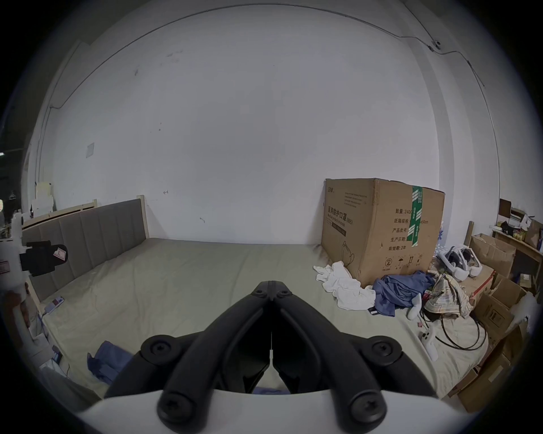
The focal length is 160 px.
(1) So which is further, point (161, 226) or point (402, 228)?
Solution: point (161, 226)
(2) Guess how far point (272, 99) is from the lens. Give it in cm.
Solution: 99.3
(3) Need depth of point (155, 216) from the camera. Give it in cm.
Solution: 117.3
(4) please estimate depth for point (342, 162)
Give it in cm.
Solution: 109.5
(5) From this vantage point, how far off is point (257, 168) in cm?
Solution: 110.9
